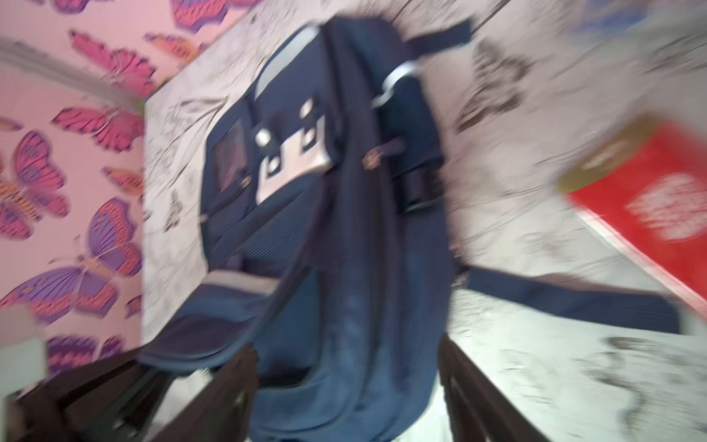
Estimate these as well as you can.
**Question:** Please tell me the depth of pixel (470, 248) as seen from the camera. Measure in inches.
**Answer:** 9.8in

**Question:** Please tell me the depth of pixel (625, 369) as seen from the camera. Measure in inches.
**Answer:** 7.5in

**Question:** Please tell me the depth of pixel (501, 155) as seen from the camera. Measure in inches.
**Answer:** 9.5in

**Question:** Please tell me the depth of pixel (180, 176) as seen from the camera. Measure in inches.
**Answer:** 21.1in

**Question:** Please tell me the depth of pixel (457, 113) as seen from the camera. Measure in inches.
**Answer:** 10.4in

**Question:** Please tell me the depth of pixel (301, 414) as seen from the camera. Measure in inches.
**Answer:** 7.3in

